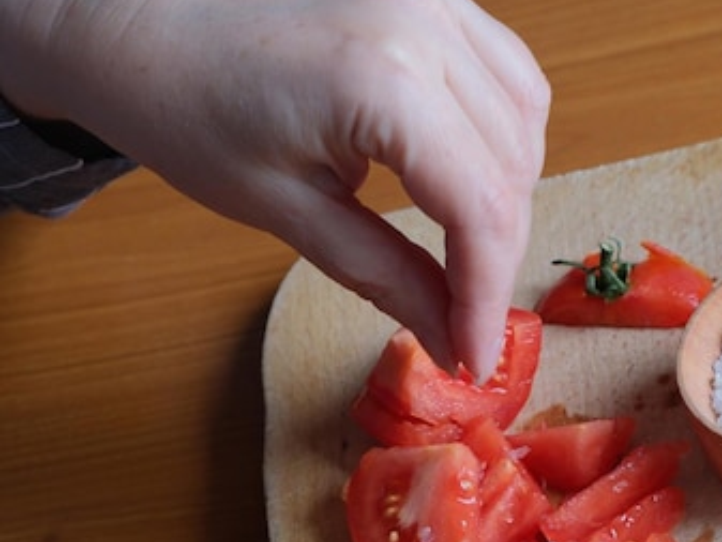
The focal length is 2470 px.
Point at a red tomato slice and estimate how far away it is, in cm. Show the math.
Pixel: (442, 395)
Endpoints: (354, 416), (538, 358)
Size in the image = sqrt((538 - 354)^2 + (416 - 358)^2) = 193 px
Physical size: about 5.7 cm
Distance = focal length * physical size / size in the image = 2470 * 5.7 / 193 = 72.9 cm
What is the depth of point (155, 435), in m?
0.773
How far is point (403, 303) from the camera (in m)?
0.666
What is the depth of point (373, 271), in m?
0.661
